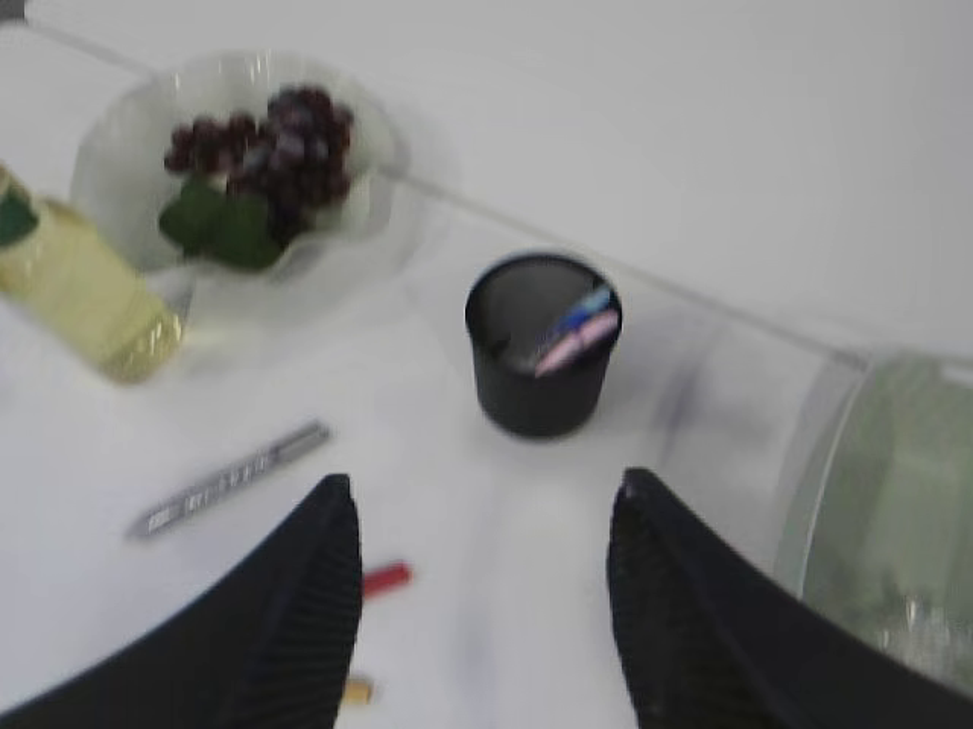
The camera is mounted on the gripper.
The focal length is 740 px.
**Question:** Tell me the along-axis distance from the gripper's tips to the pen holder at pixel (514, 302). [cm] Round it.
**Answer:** The pen holder at pixel (514, 302): 31 cm.

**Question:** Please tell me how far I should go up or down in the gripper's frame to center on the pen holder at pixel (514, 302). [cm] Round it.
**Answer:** Move 9 cm down.

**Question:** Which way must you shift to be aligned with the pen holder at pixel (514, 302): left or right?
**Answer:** From what I can see, right.

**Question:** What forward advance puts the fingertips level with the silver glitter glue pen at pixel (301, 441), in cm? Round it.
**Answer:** That'd be 29 cm.

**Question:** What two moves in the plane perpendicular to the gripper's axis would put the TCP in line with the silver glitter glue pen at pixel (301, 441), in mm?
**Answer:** It's 106 mm left and 175 mm down.

